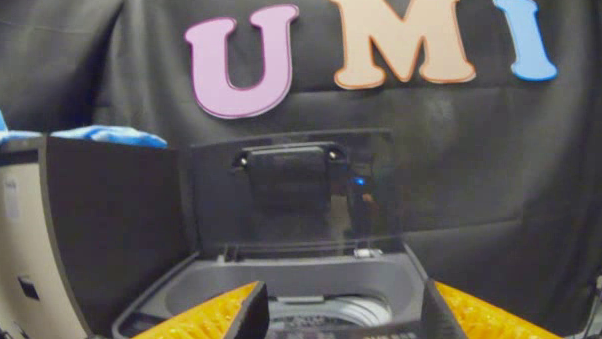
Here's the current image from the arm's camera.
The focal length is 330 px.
Quick one: depth of the point at (529, 197)?
A: 297.4 centimetres
B: 65.3 centimetres
C: 30.6 centimetres
D: 139.3 centimetres
Answer: B
Distance of the point at (211, 128) from the lens?
A: 161.2 centimetres
B: 334.1 centimetres
C: 77.7 centimetres
D: 37.5 centimetres
Answer: C
What depth does the camera see the point at (213, 32) at?
A: 316.1 centimetres
B: 154.1 centimetres
C: 36.6 centimetres
D: 75.1 centimetres
Answer: D
What's the camera depth reading for the point at (332, 199)?
A: 50.3 centimetres
B: 32.4 centimetres
Answer: A
Compare the depth of the point at (128, 239) and the point at (592, 45). Which is farther?
A: the point at (128, 239)
B: the point at (592, 45)
Answer: B
What's the range from the camera to the point at (488, 87)?
A: 65.3 centimetres
B: 38.7 centimetres
Answer: A
Checking: how far is the point at (211, 128) from the point at (529, 197)?
A: 134.3 centimetres
B: 80.3 centimetres
Answer: B
